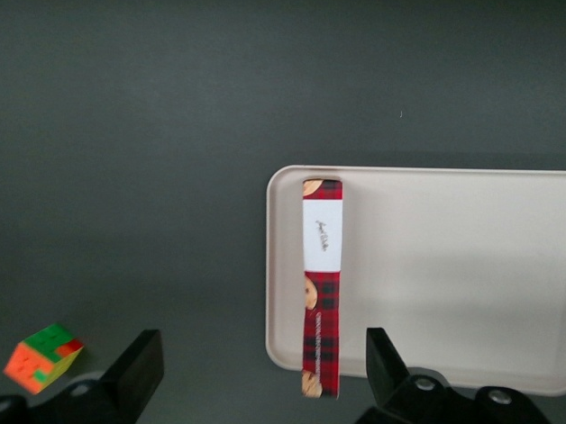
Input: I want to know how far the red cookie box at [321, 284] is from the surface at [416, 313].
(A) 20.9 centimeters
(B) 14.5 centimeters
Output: B
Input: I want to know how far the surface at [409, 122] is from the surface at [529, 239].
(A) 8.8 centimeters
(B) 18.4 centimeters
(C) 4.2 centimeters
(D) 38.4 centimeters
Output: B
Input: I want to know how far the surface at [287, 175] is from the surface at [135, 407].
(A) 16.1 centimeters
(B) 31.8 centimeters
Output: B
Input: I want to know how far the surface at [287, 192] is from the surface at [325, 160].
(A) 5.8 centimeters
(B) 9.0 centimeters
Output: A
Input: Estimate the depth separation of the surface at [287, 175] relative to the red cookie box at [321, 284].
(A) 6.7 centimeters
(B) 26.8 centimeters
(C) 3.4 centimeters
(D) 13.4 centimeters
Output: A
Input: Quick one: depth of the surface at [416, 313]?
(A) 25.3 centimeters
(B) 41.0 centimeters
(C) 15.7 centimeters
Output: B
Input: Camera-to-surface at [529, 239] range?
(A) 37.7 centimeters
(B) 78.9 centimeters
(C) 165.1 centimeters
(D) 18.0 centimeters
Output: A
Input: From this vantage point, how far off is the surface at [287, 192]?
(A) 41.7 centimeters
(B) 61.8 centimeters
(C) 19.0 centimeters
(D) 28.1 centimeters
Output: A
